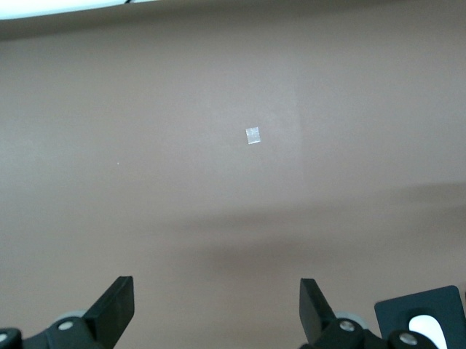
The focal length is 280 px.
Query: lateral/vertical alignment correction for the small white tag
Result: Right: 4.4cm, then up: 11.1cm
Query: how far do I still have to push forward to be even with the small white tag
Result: ~40.0cm
